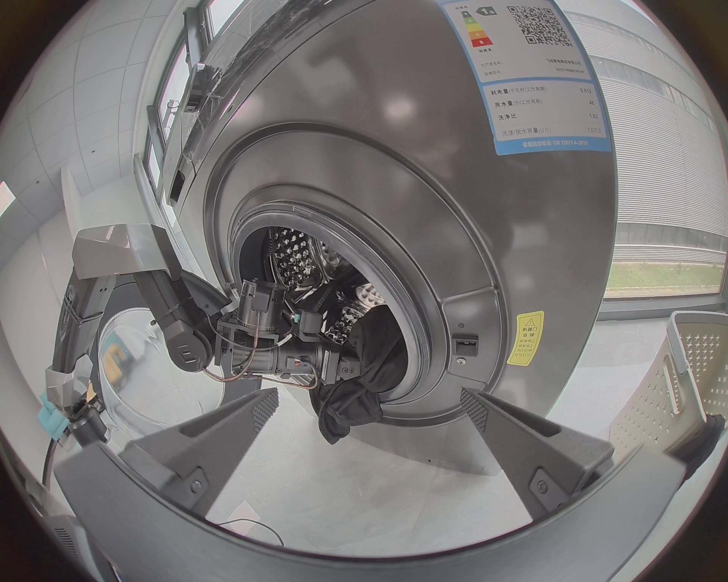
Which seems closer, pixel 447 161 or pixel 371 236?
pixel 447 161

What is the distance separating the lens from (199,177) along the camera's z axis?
188 millimetres

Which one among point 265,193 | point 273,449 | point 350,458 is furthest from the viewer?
point 273,449

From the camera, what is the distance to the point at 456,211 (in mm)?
100

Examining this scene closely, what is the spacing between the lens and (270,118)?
0.110 meters

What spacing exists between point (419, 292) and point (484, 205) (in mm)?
80

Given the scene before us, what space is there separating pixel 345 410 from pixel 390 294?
21.3 cm

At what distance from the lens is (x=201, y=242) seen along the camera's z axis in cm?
28.9

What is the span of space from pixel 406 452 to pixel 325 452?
256 millimetres

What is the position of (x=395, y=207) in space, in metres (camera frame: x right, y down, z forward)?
(0.020, -0.053, 0.120)

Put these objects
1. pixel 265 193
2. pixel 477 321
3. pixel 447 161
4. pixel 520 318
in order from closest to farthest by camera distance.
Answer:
pixel 447 161 → pixel 520 318 → pixel 477 321 → pixel 265 193

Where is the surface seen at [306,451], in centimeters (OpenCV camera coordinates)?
(-18.2, 50.4, 49.5)

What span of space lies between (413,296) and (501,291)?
65 millimetres

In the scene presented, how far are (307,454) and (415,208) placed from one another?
703mm

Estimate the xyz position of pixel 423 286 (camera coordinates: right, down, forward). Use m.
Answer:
(0.045, -0.003, 0.146)

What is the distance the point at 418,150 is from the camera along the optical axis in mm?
90

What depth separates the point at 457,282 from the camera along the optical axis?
0.129m

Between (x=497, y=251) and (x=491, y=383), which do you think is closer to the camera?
(x=497, y=251)

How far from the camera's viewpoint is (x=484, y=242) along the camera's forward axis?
0.329ft

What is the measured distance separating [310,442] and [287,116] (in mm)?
748

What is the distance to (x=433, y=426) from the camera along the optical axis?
24.4 cm

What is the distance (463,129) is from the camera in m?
0.073

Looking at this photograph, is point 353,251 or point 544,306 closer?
point 544,306
